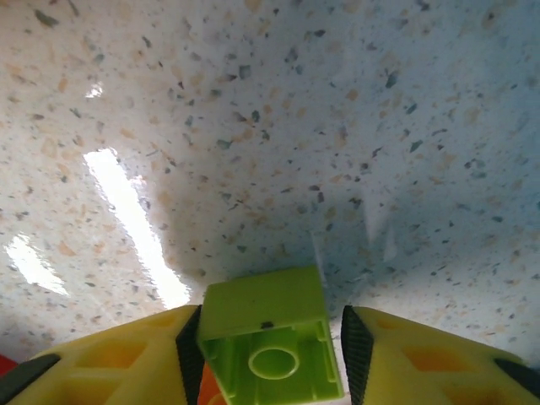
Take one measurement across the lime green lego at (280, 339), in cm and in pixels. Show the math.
Real span ≈ 3.1 cm
Opposite edges: (203, 355), (329, 329)
Apparent span = sqrt((329 - 203)^2 + (355 - 329)^2) = 129 px
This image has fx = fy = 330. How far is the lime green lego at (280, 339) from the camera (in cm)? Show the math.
Depth = focal length * real span / apparent span = 330 * 3.1 / 129 = 7.9 cm
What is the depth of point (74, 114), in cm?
7.6
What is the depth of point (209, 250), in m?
0.093
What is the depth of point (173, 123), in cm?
7.7
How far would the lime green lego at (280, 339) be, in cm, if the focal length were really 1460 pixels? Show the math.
Depth = focal length * real span / apparent span = 1460 * 3.1 / 129 = 35.1 cm
